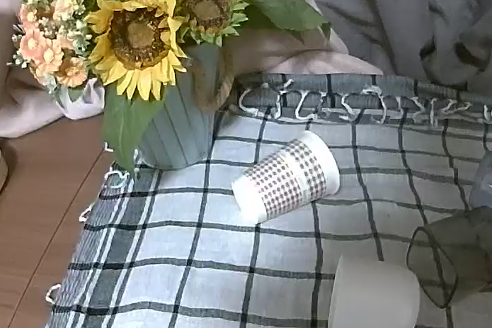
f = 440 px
Question: Estimate the houndstooth paper cup at (302, 171)'s real width, not how big it looks in the image. In centimetres, please.
Answer: 5.9

Question: Guess the length of the houndstooth paper cup at (302, 171). In centimetres, please.
Answer: 10.5

Question: Give me the direct distance from the houndstooth paper cup at (302, 171) to the plain white cup at (373, 308). In centimetres, please.
Answer: 16.7

Question: Compare the depth of the plain white cup at (373, 308) and the houndstooth paper cup at (302, 171). Which is farther?
Answer: houndstooth paper cup

